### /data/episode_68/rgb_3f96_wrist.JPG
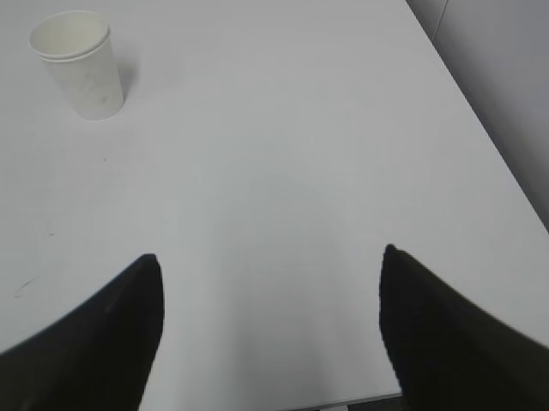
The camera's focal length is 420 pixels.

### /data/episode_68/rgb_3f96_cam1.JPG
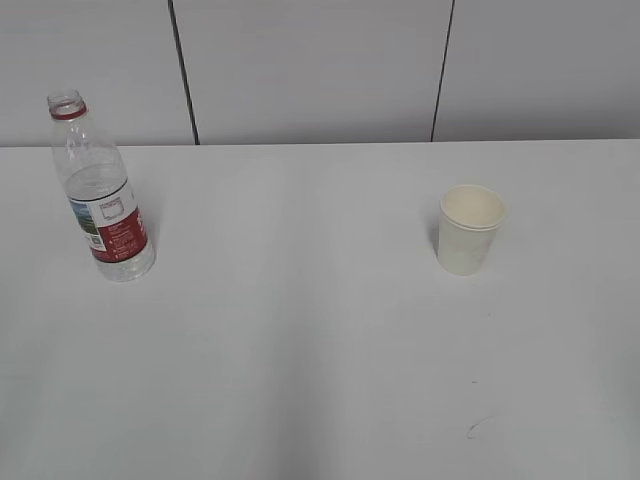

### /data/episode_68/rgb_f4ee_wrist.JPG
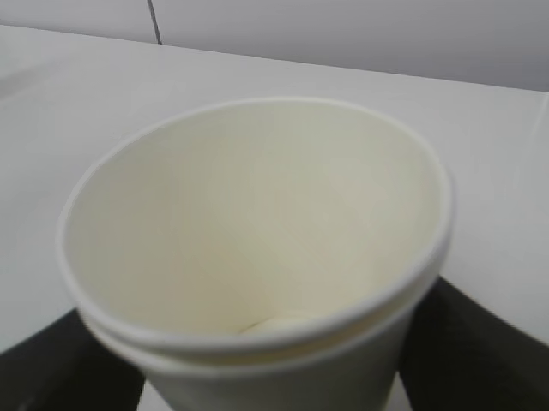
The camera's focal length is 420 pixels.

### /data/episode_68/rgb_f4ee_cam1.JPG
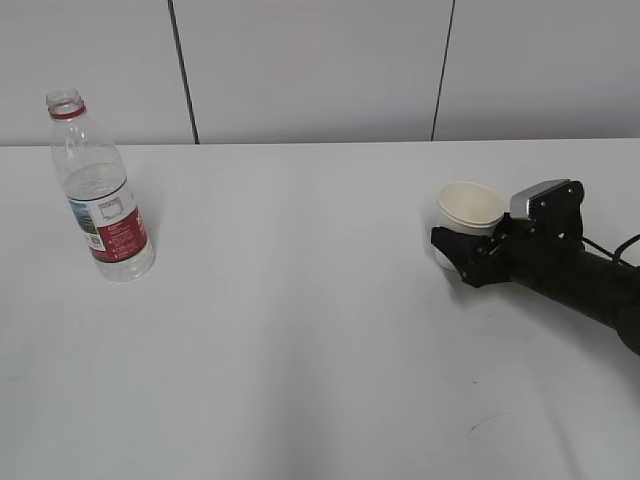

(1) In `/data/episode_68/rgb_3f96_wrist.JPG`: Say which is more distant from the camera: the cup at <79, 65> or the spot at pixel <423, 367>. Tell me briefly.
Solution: Farther: the cup at <79, 65>
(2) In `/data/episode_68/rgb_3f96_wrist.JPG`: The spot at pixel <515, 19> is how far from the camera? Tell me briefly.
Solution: Roughly 45.5 centimetres.
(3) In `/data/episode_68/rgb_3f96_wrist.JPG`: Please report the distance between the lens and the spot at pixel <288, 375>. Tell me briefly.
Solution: About 30.3 centimetres from the camera.
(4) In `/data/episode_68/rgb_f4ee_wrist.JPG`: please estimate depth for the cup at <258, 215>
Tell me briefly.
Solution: Estimated at 13.0 centimetres.
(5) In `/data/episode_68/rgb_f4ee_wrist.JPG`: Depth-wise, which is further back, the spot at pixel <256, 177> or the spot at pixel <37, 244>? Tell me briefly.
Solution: The spot at pixel <37, 244>, by depth.
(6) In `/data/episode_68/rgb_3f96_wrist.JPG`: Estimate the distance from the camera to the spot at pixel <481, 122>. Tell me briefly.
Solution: 53.2 centimetres.
